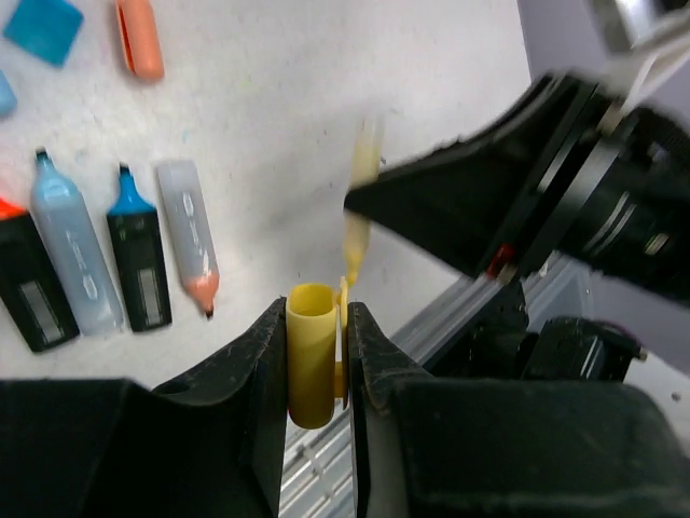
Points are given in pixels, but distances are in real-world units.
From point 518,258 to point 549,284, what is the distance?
424 millimetres

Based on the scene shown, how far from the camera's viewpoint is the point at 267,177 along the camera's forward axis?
1.009ft

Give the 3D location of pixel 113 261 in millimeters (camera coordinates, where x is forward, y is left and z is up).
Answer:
(249, 132, 1)

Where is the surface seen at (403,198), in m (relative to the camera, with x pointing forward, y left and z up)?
(0.220, -0.035, 0.034)

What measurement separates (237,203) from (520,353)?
0.309m

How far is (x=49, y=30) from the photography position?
21.4 centimetres

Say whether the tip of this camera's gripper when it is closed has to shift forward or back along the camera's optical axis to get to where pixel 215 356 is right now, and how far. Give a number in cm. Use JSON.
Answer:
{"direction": "back", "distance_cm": 5.5}

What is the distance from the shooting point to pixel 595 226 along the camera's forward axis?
0.193m

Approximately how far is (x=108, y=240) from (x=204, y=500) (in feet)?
0.730

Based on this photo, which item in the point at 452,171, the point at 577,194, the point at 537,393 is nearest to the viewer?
the point at 537,393

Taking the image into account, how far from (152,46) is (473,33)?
339 mm

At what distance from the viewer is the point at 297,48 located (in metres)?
0.313

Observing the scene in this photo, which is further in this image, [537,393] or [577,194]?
[577,194]

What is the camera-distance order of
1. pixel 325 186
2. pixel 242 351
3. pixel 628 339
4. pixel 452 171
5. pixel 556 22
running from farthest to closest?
pixel 556 22 > pixel 628 339 > pixel 325 186 > pixel 452 171 > pixel 242 351

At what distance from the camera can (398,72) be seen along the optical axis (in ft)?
1.236

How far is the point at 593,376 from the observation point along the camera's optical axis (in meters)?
0.356

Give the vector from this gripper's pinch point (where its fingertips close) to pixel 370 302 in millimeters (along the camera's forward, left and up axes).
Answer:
(231, -35, -19)

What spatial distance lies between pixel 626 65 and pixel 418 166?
9.8 centimetres

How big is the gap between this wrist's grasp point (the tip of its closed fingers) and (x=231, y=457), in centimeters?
8.3

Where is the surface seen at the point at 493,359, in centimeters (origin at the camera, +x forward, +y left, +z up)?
(43.9, -16.3, -10.1)

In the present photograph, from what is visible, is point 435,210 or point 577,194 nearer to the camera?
point 577,194

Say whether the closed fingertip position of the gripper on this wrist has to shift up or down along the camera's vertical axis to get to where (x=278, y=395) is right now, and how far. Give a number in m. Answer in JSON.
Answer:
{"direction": "down", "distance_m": 0.020}

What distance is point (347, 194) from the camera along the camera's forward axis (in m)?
0.230

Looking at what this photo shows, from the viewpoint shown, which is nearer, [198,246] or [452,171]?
[452,171]

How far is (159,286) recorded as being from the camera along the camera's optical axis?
0.837ft

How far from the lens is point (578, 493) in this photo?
2.9cm

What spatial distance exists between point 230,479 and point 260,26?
0.304 m
